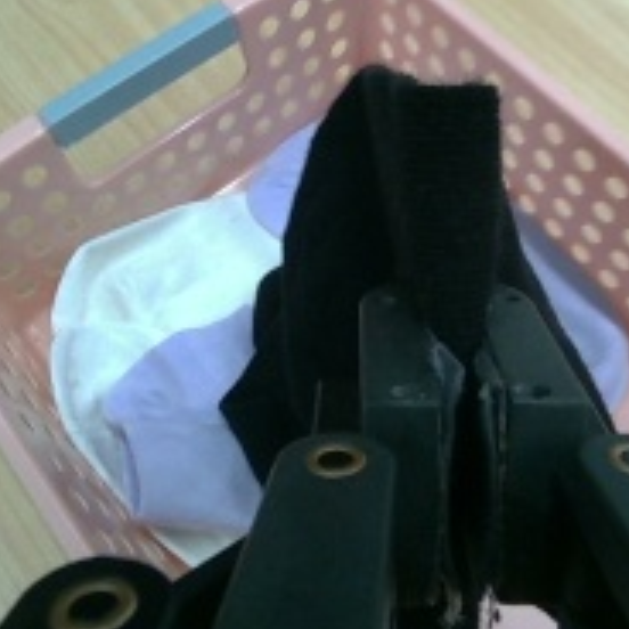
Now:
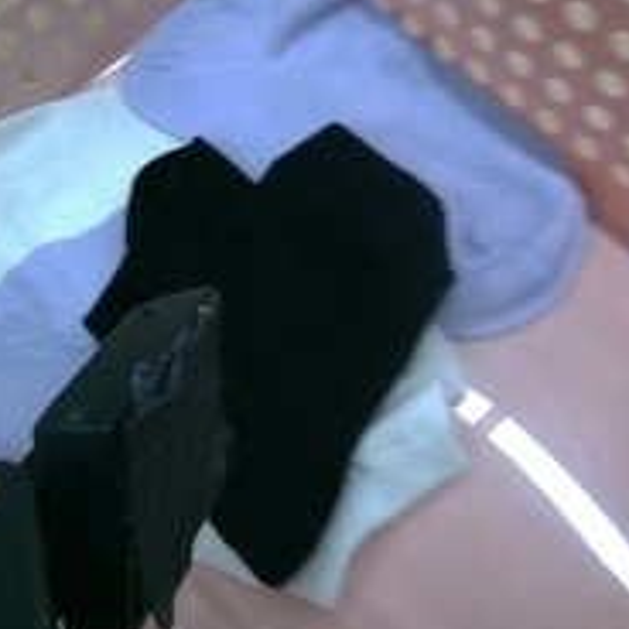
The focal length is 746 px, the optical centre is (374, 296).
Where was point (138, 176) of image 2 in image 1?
[264, 280]
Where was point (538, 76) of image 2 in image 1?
[605, 246]
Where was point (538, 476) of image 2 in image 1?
hidden
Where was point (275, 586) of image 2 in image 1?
out of view
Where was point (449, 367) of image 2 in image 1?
hidden
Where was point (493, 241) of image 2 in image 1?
hidden
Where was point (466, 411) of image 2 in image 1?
hidden
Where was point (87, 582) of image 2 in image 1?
on the gripper
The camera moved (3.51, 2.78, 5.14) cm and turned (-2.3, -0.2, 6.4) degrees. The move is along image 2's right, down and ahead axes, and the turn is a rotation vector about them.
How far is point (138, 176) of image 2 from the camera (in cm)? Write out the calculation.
In image 1: (264, 280)
Lens distortion: small
With the camera's turn undone = (264, 280) rotated by (2.3, 0.2, -6.4) degrees = (264, 262)
Disparity in x = 264 − 138 = 126 px
Pixels from centre = 264 − 374 = -110 px
Depth = (focal length × move right − pixels from centre × move ahead) / disparity = (746 × 3.51 − (-110) × 5.14) / 126 = (2618.46 − (-565.4)) / 126 = 3183.86 / 126 = 25.3 cm
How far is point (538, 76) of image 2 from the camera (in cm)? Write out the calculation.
In image 1: (605, 246)
Lens distortion: small
With the camera's turn undone = (605, 246) rotated by (2.3, 0.2, -6.4) degrees = (600, 190)
Disparity in y = 190 − 76 = 114 px
Pixels from centre = 190 − 296 = -106 px
Depth = (focal length × move down − pixels from centre × move ahead) / disparity = (746 × 2.78 − (-106) × 5.14) / 114 = (2073.88 − (-544.84)) / 114 = 2618.72 / 114 = 23.0 cm
